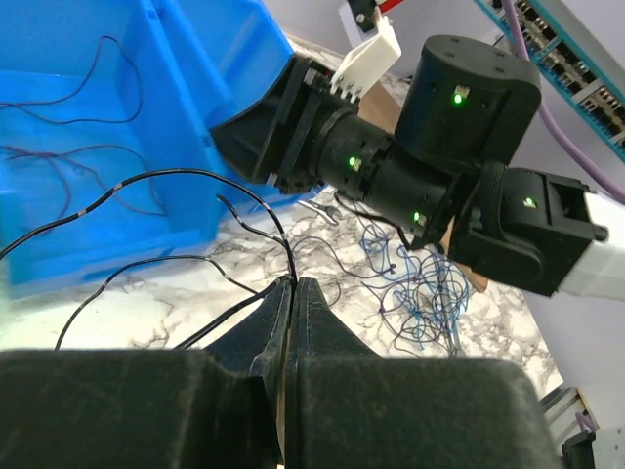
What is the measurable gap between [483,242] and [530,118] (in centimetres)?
7.3

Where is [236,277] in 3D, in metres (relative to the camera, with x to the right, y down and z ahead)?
(-0.083, 0.040, 0.407)

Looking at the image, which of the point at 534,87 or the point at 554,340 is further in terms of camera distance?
the point at 554,340

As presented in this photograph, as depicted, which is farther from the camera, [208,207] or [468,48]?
[208,207]

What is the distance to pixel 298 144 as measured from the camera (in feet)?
0.882

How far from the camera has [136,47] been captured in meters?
0.370

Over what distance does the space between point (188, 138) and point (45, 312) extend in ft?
0.580

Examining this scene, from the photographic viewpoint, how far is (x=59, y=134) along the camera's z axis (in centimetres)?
35.6

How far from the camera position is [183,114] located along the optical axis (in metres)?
0.318

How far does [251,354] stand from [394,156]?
0.669 ft

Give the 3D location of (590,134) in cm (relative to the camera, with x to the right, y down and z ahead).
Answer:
(51.1, -19.4, 70.2)

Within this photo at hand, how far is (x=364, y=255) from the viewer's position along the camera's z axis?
1.777 feet

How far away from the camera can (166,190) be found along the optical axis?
1.217 ft

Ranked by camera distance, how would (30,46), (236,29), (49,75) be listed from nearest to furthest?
(30,46) < (49,75) < (236,29)

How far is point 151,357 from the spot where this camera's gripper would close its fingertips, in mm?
117

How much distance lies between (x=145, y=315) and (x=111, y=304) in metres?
0.029

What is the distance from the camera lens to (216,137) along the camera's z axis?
31.5 cm

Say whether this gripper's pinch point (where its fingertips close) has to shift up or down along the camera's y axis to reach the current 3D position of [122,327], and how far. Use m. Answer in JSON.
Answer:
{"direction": "down", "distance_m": 0.056}

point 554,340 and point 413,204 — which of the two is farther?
point 554,340

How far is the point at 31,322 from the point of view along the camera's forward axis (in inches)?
11.24

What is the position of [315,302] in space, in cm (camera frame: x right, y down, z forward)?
(0.0, 1.8, 11.2)

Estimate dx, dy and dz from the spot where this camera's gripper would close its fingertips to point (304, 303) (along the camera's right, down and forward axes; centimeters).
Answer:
(0.3, 0.0, -3.9)

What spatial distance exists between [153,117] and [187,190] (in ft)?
0.277

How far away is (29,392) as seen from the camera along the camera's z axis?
0.031m

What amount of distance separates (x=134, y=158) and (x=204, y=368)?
406 millimetres

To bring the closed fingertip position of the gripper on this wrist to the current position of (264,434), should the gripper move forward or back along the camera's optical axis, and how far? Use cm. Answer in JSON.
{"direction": "back", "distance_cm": 9.0}

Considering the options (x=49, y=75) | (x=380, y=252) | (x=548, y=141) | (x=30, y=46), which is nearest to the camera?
(x=30, y=46)
